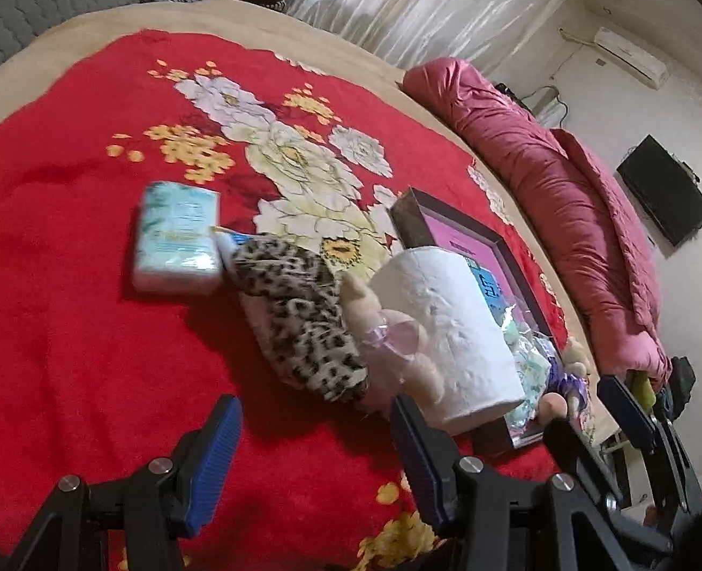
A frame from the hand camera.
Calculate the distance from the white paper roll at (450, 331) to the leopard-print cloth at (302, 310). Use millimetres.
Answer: 94
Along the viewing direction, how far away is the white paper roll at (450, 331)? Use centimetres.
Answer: 19.9
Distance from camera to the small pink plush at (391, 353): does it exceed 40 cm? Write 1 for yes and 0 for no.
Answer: 0
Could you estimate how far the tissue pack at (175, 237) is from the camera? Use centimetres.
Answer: 17.2
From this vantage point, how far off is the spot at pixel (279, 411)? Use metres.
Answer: 0.178
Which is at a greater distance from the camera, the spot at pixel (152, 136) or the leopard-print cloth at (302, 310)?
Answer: spot at pixel (152, 136)
